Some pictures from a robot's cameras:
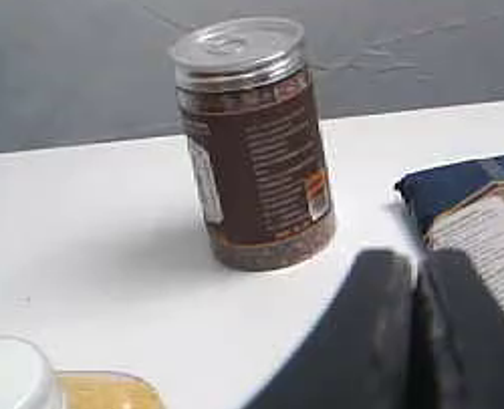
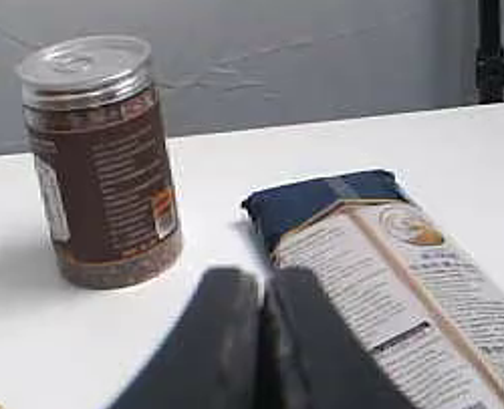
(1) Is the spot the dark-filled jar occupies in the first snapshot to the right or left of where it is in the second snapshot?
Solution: Right
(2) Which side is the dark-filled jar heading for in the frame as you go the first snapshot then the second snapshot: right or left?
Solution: Left
